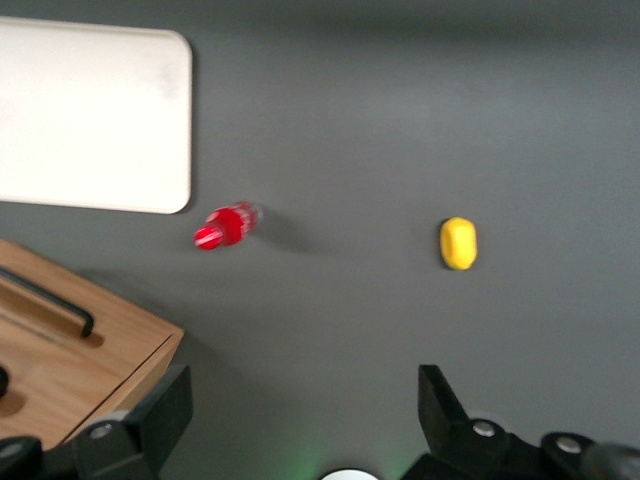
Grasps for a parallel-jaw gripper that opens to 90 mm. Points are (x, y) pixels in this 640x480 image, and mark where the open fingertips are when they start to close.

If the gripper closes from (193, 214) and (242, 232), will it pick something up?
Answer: Yes

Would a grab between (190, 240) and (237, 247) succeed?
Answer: Yes

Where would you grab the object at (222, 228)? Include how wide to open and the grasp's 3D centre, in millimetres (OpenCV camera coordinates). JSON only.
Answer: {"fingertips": [[208, 212], [227, 252]], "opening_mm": 54, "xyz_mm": [-129, -9, 465]}

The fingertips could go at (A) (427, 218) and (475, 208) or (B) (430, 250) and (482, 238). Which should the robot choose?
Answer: B

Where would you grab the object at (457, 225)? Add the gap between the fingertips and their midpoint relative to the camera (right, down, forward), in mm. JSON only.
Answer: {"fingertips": [[435, 245], [477, 239]], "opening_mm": 64, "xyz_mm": [205, 3, 600]}

